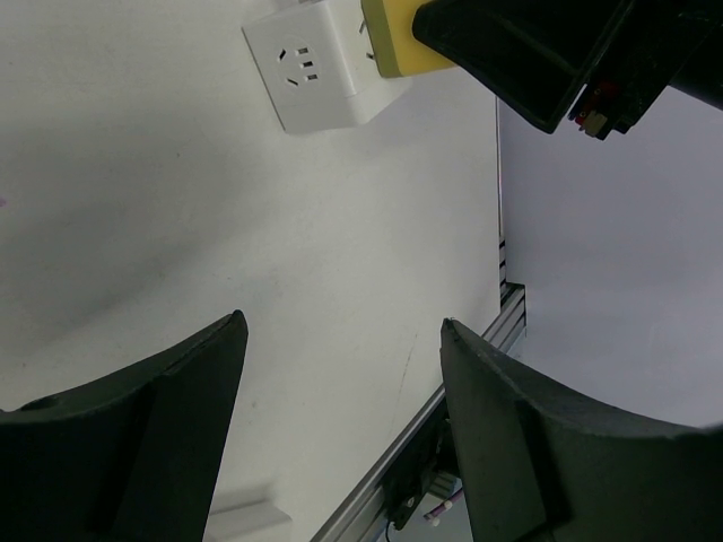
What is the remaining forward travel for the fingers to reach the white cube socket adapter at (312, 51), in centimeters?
13.5

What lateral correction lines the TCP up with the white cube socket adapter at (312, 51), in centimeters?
1.9 left

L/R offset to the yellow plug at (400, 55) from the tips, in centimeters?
2.4 right

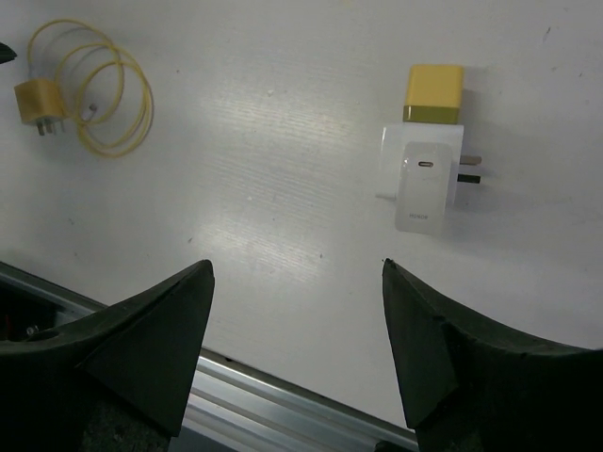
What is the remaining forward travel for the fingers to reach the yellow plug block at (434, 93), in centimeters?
17.3

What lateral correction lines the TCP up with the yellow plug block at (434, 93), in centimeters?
9.9 right

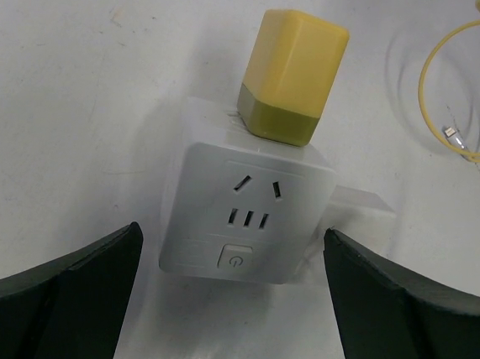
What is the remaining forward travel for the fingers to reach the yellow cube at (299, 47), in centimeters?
2.9

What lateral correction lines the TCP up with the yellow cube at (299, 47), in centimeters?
2.4 right

